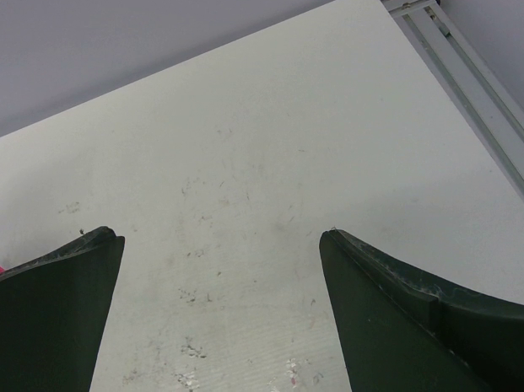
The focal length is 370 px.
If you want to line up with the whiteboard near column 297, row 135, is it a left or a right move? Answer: right
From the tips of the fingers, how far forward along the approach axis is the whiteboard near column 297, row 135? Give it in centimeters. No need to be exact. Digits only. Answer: 27
